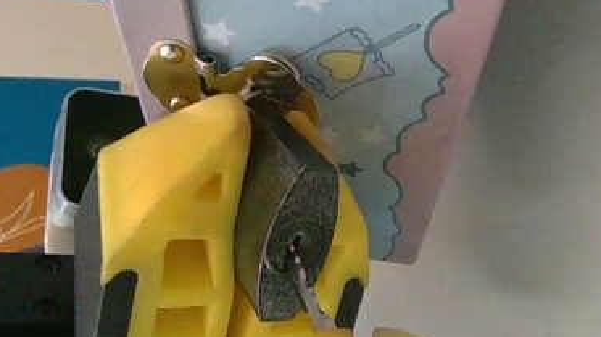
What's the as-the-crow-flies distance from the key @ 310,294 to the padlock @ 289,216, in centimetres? Roughly 1.8 centimetres in a straight line.
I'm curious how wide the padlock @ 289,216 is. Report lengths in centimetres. Around 1.9 centimetres across.
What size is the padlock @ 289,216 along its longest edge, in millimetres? My estimate is 37 millimetres.
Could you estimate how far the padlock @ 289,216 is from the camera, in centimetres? Approximately 11.1 centimetres.
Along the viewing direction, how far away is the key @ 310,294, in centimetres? It's 12.0 centimetres away.
